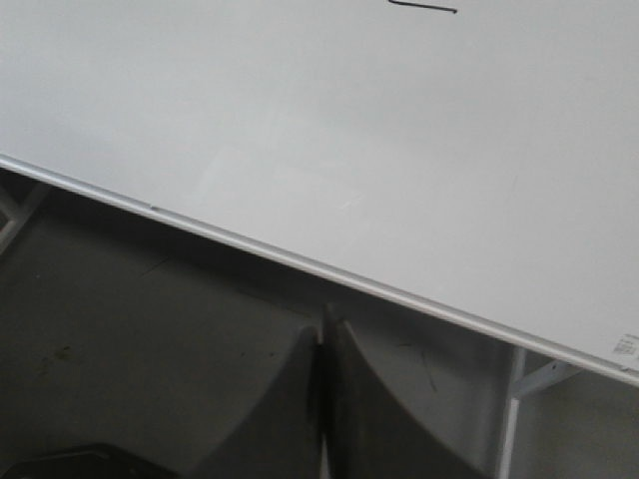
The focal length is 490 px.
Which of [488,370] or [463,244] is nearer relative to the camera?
[463,244]

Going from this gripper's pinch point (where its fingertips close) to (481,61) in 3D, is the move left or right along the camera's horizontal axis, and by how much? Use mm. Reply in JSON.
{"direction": "right", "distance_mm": 124}

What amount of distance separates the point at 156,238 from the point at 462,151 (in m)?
0.968

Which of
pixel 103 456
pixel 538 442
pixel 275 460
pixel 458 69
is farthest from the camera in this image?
pixel 538 442

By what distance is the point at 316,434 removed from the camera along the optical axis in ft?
0.241

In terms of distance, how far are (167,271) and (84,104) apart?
2.360 ft

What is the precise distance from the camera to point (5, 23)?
50.3 cm

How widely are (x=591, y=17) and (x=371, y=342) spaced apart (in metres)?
0.880

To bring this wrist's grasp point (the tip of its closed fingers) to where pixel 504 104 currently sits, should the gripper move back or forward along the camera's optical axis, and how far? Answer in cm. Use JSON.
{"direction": "forward", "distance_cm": 27.9}

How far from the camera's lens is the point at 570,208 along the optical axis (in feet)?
1.378

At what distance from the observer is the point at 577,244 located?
433 millimetres

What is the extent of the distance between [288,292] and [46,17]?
0.797 m

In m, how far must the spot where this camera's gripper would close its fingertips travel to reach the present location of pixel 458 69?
0.337

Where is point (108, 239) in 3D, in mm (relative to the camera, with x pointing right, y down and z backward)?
(-531, 25, -1215)

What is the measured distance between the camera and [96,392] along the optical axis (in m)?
1.036

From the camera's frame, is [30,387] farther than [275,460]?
Yes

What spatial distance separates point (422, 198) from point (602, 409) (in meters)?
0.891

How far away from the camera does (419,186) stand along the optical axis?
0.447 metres

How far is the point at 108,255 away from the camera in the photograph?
119.4 centimetres

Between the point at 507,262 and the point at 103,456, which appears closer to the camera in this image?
the point at 507,262

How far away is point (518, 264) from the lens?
45.5cm

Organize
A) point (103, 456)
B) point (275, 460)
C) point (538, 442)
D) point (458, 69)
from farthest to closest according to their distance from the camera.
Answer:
point (538, 442) → point (103, 456) → point (458, 69) → point (275, 460)

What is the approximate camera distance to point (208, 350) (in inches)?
43.20

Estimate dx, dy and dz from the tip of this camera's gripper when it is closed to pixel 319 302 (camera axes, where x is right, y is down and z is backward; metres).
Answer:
(-0.008, 0.145, -1.047)

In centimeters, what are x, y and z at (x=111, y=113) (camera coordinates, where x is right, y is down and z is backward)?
(-21.8, -11.9, -50.8)

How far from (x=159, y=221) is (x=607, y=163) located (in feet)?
1.445

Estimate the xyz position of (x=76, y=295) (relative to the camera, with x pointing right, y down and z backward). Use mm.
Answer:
(-571, 155, -1139)
